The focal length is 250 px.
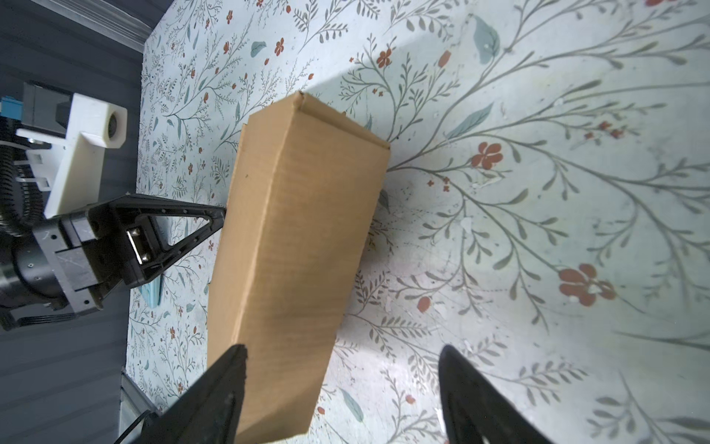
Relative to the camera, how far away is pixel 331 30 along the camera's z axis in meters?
0.23

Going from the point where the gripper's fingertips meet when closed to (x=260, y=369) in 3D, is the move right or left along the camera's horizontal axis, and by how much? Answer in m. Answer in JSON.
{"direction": "left", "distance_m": 0.036}

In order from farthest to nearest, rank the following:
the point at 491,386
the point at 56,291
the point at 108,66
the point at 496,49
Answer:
the point at 108,66, the point at 56,291, the point at 496,49, the point at 491,386

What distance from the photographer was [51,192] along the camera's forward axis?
0.564ft

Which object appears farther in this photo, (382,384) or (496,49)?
(382,384)

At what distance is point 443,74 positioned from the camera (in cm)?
16.5

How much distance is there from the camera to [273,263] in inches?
3.95

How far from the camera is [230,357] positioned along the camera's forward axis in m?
0.08

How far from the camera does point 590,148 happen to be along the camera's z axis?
12.0cm

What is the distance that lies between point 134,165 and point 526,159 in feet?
2.51

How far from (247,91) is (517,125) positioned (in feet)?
0.97

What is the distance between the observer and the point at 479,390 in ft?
0.24

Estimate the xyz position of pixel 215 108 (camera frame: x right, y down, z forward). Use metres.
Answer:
(-0.186, -0.147, 0.360)

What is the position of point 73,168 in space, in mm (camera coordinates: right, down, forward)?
(-190, -33, 175)

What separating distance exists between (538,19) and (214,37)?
1.358 ft

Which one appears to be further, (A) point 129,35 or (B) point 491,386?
(A) point 129,35

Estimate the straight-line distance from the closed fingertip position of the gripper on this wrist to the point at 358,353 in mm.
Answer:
109

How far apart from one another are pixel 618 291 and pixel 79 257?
297 mm

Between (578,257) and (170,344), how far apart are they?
52.5 cm

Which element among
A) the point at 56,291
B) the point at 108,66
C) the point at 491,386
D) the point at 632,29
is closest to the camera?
the point at 491,386

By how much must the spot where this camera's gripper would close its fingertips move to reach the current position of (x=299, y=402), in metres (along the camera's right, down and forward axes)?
(-0.023, 0.034, 0.028)

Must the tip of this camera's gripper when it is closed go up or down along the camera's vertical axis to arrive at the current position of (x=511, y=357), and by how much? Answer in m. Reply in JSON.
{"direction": "down", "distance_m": 0.020}

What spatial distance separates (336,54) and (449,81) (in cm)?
11.2

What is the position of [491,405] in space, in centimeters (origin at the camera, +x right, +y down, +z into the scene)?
(4.1, 4.8, 6.8)

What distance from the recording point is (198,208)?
0.22m

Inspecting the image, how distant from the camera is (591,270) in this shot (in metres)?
0.12
